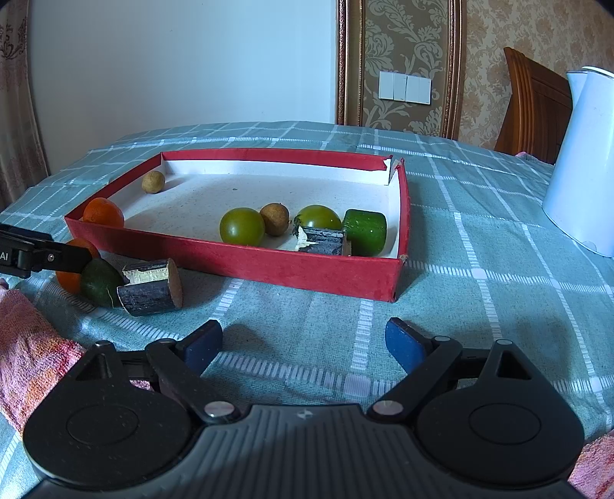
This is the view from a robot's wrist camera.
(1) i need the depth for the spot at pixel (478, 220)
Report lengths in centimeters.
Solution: 26.7 centimeters
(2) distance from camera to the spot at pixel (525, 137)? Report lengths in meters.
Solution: 0.715 meters
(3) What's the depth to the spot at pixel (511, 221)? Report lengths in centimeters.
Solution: 26.7 centimeters
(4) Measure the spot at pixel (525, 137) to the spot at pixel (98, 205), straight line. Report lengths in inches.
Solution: 44.9 inches
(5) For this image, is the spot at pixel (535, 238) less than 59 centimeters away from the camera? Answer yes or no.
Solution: yes
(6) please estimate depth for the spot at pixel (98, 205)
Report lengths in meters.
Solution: 0.213 meters
